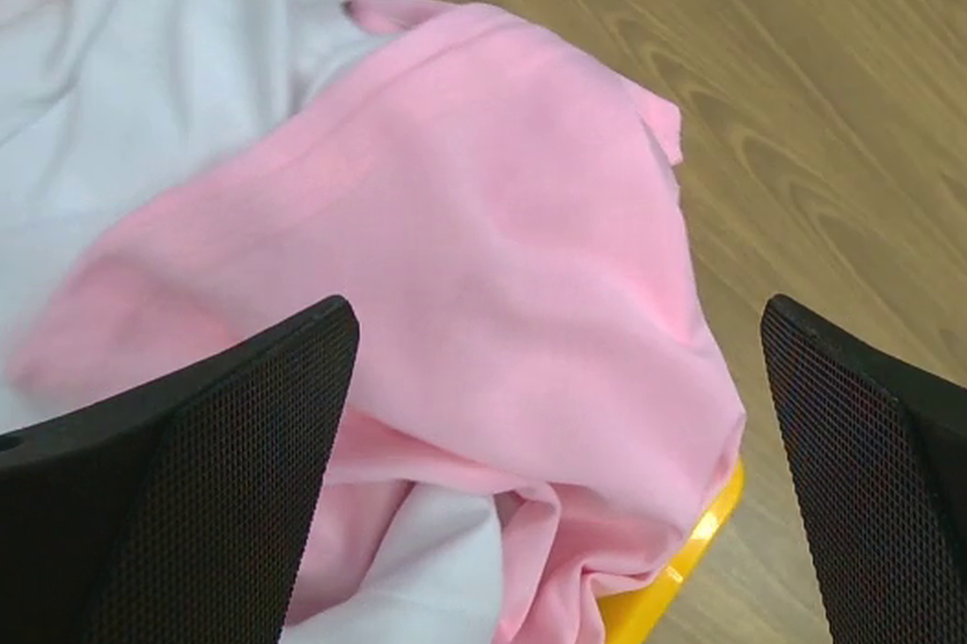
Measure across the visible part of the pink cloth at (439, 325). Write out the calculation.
Real size ≈ 18.6 cm
Edges: (240, 156), (687, 534)
Size in the image = √((687 - 240)² + (534 - 156)²) = 585 px
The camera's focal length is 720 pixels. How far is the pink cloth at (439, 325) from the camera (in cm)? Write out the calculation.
Distance from the camera = focal length · real size / size in the image = 720 · 18.6 / 585 = 22.9 cm
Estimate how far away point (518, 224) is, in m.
0.221
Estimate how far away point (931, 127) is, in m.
0.408
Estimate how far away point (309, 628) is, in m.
0.194
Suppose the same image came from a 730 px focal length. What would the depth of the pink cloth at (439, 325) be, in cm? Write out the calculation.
Distance from the camera = focal length · real size / size in the image = 730 · 18.6 / 585 = 23.2 cm
